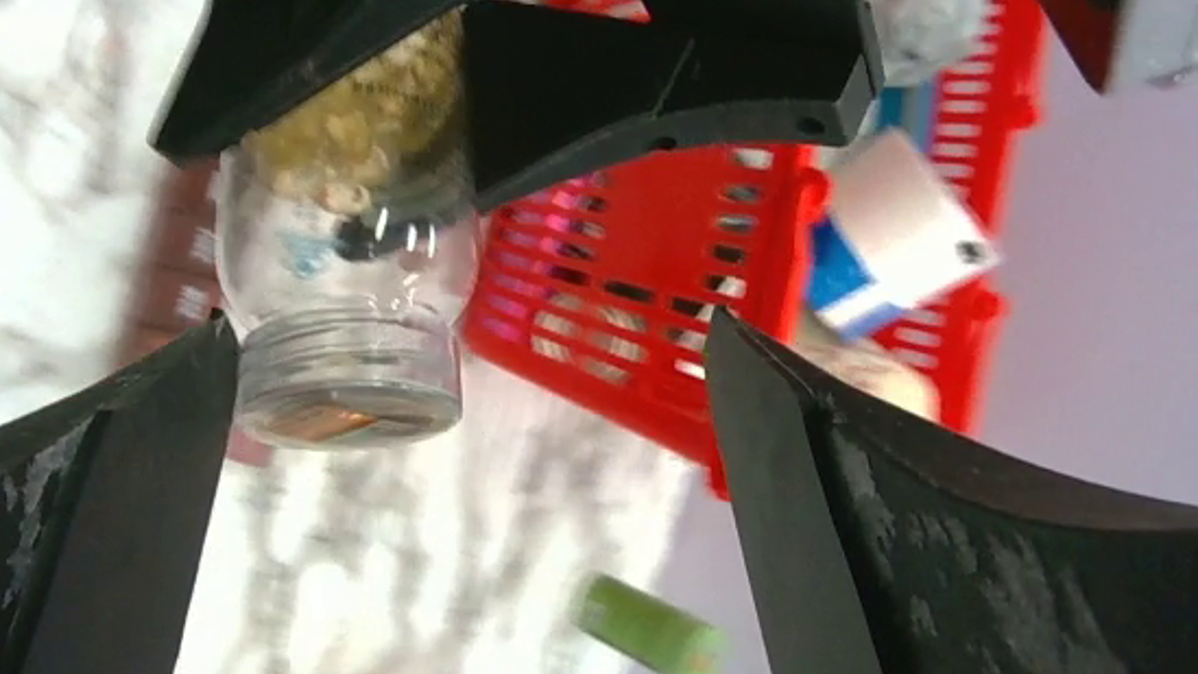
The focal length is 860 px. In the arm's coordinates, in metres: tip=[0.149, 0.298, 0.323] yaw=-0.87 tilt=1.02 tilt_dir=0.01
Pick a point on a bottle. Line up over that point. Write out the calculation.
Bottle: pixel (348, 232)
Going straight down, the gripper lands at: (441, 332)
Gap right in the picture ≈ -0.013 m
Gap up in the picture ≈ 0.019 m
Picture right, in the arm's axes = (cos(yaw), sin(yaw)) = (cos(-0.87), sin(-0.87)) = (0.645, -0.764)
Picture up, in the arm's axes = (-sin(yaw), cos(yaw)) = (0.764, 0.645)
Move = gap right × picture right + gap up × picture up = -0.013 × (0.645, -0.764) + 0.019 × (0.764, 0.645) = (0.006, 0.022) m
Target = tip + move = (0.149, 0.298) + (0.006, 0.022) = (0.155, 0.320) m
Distance to move = √(0.006² + 0.022²) = 0.023 m
Lined up before moving (within 0.02 m)? 0.023 ≥ 0.02, so no
